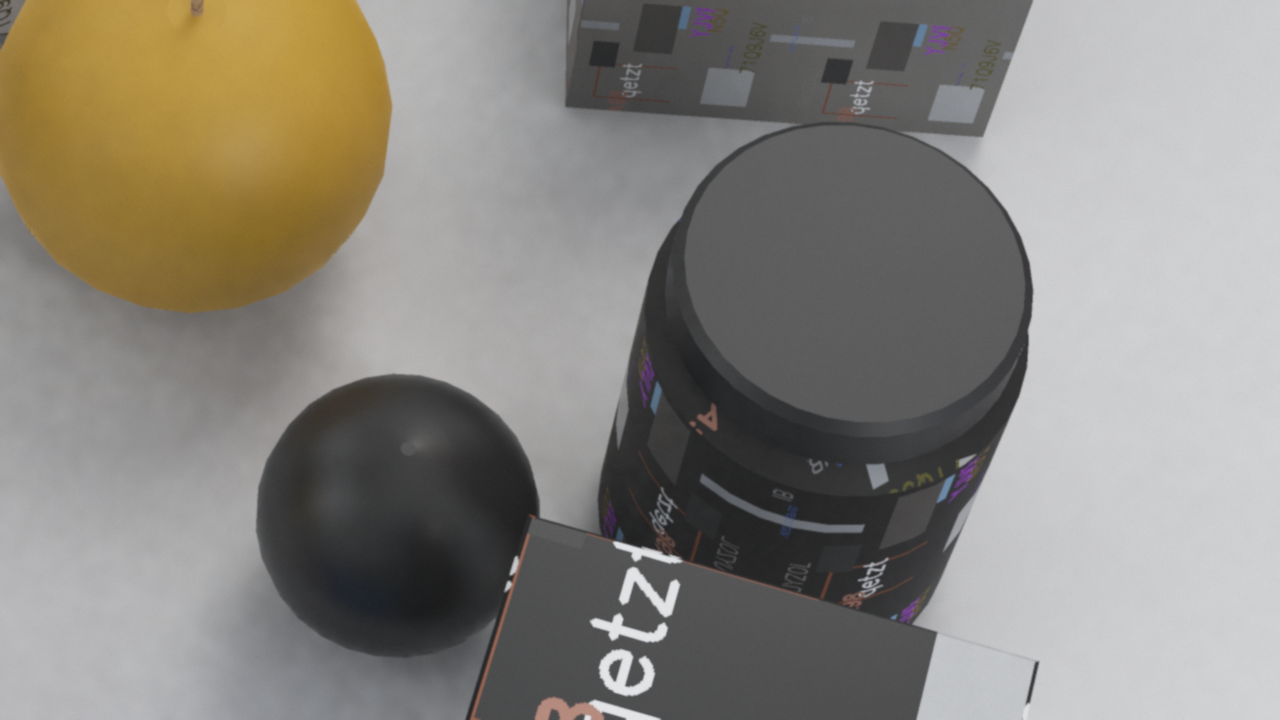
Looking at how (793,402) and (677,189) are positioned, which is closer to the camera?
(793,402)

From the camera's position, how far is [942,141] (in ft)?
2.875

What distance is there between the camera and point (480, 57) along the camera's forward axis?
87.2 cm

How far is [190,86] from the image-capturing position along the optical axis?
772 millimetres

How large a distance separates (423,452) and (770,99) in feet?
0.488

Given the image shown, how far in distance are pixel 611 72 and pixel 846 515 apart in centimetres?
15.6

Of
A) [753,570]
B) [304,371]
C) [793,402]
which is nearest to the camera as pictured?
[793,402]

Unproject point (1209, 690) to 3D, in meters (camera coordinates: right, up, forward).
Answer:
(0.119, -0.069, 0.817)

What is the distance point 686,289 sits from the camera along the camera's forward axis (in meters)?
0.726

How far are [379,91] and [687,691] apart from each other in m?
0.216

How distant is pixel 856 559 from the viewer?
0.756 meters

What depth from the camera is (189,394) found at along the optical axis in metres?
0.822

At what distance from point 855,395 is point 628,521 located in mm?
84

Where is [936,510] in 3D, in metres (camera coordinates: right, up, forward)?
(0.057, -0.029, 0.751)

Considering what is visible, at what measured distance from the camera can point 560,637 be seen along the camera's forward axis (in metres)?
0.626

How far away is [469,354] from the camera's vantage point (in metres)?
0.835

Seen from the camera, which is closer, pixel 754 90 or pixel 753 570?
pixel 753 570

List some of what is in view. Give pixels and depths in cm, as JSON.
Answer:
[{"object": "ball", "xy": [395, 514], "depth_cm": 75.3}]
